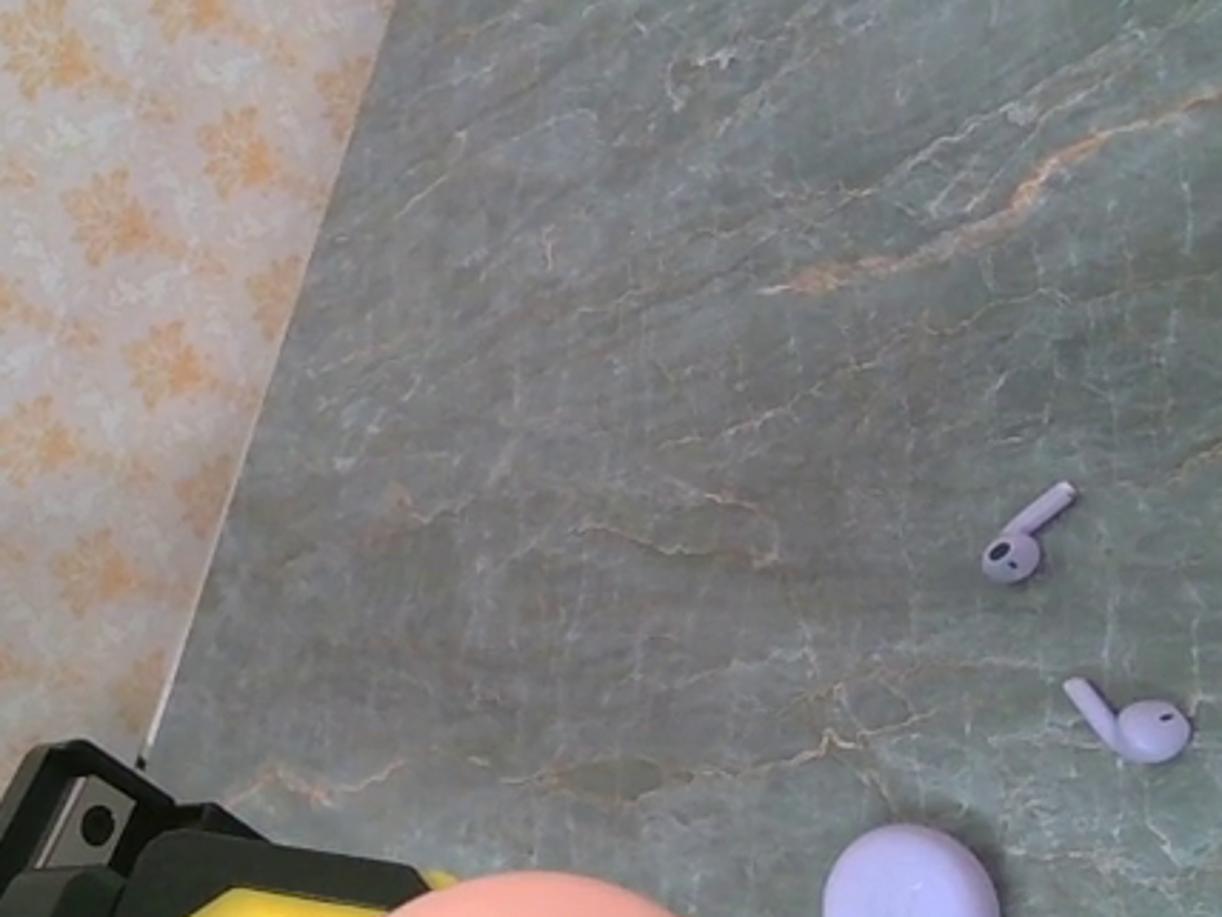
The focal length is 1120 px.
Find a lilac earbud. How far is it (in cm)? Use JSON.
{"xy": [1015, 552], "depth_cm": 30.8}
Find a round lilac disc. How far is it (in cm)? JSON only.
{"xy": [906, 895], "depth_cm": 30.2}
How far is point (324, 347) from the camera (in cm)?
63.8
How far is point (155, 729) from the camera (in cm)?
70.2
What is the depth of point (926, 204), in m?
0.369
